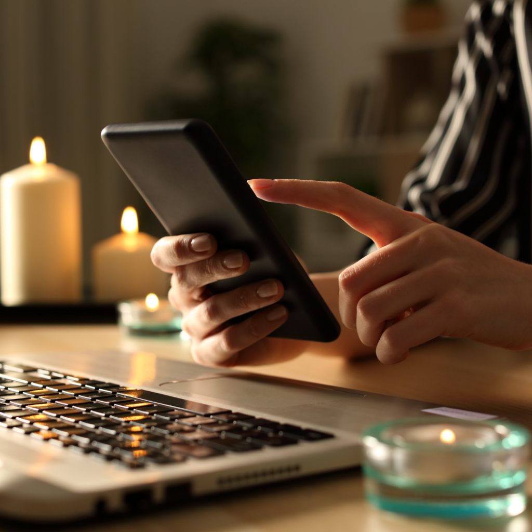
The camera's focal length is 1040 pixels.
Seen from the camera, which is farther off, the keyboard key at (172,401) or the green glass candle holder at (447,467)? the keyboard key
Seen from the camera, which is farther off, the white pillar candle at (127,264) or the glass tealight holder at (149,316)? the white pillar candle
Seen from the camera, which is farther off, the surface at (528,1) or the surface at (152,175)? the surface at (528,1)
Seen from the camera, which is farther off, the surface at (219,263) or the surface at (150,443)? the surface at (219,263)
